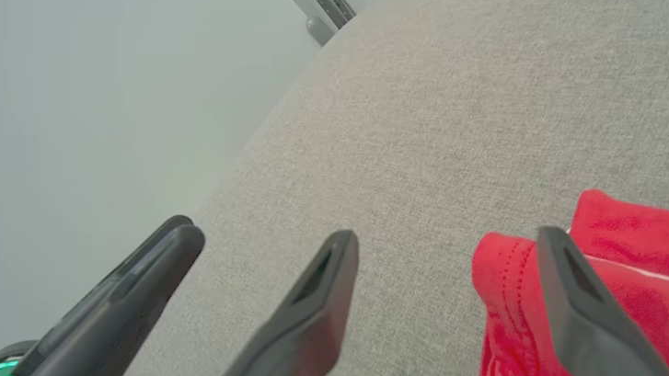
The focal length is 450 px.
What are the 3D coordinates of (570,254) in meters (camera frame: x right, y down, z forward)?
(0.049, 0.014, 0.088)

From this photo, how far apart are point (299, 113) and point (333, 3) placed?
75.5cm

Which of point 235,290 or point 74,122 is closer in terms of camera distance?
point 235,290

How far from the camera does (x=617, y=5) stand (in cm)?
25.7

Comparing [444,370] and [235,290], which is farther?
[235,290]

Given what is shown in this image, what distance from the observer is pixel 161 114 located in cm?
82.4

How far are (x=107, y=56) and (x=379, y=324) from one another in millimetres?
703

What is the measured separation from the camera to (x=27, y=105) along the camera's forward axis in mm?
721

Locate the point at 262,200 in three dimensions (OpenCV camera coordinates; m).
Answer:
(-0.060, 0.011, 0.416)

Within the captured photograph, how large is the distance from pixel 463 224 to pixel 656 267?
113 millimetres

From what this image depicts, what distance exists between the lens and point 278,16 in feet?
3.375

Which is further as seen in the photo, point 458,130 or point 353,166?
point 353,166

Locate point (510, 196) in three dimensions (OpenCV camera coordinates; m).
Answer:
(0.090, 0.004, 0.224)

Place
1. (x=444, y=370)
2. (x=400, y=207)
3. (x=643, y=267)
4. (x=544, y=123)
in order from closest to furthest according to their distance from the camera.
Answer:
(x=643, y=267) < (x=444, y=370) < (x=544, y=123) < (x=400, y=207)

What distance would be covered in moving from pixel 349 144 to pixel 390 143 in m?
0.049

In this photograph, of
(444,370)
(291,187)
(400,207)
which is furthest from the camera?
(291,187)

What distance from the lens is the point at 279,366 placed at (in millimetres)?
73

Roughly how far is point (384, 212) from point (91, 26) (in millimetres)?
668

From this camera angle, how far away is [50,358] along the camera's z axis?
0.146 meters

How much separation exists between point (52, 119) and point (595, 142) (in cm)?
74.5

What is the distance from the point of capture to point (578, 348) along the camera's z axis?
0.242 feet

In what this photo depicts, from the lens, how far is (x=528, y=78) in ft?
0.883

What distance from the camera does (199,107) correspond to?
861 mm
